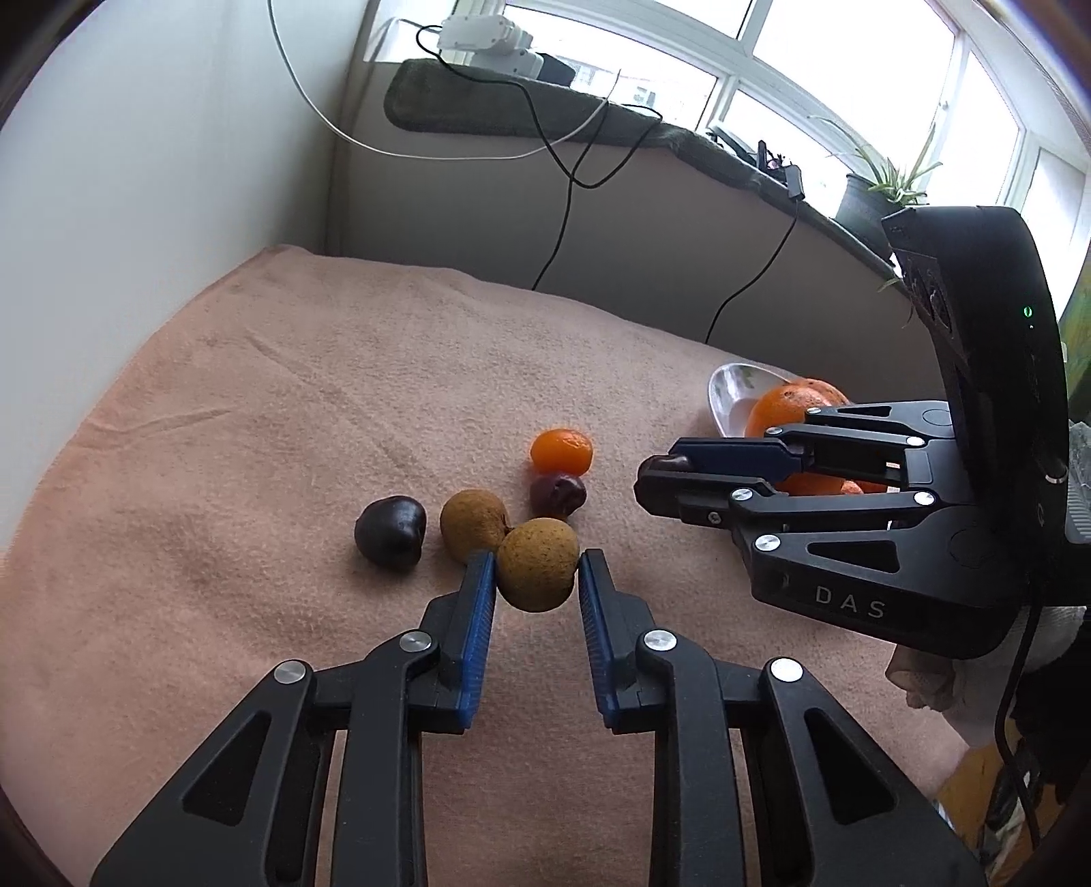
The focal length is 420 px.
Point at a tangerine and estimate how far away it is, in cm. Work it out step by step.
Position in the image: (566, 451)
Edges: (530, 449), (592, 453)
Size in the image = √((592 − 530)² + (453 − 449)²) = 62 px
Physical size ≈ 2.9 cm
Depth = focal length × physical size / size in the image = 420 × 2.9 / 62 = 19.6 cm
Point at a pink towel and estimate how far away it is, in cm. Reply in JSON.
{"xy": [183, 553], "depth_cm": 11.4}
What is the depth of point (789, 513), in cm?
10.6
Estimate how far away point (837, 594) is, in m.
0.079
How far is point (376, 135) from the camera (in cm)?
33.3
